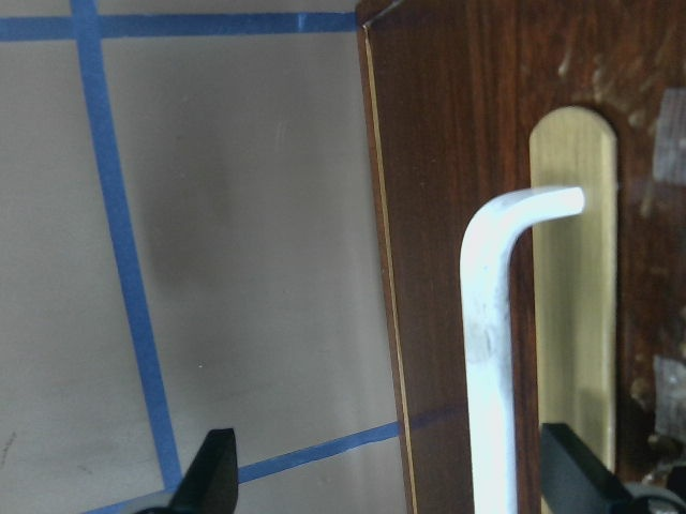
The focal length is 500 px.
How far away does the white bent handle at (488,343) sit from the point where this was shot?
13.2 centimeters
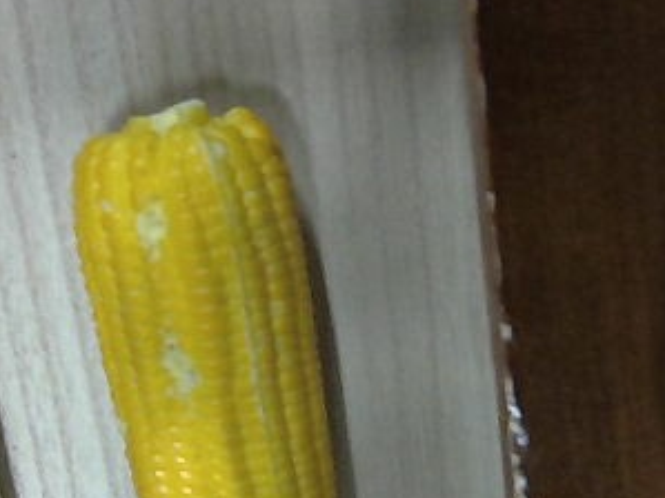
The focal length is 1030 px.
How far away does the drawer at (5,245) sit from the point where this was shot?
26.5 centimeters
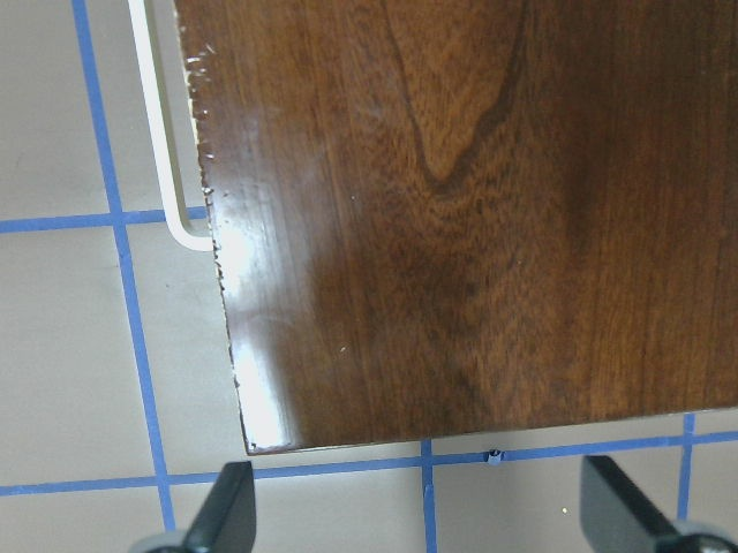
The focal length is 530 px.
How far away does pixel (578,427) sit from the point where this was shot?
48.4 centimeters
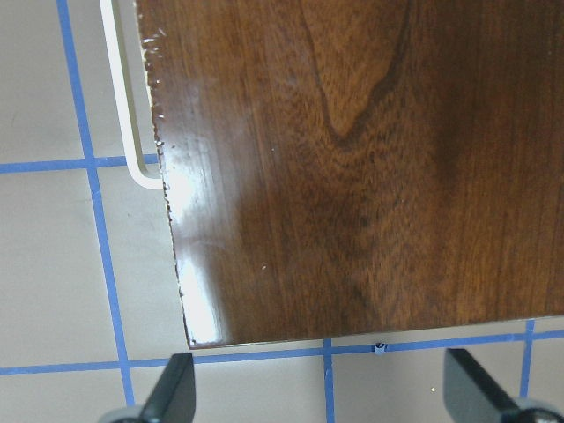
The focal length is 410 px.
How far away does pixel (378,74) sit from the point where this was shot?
21.2 centimeters
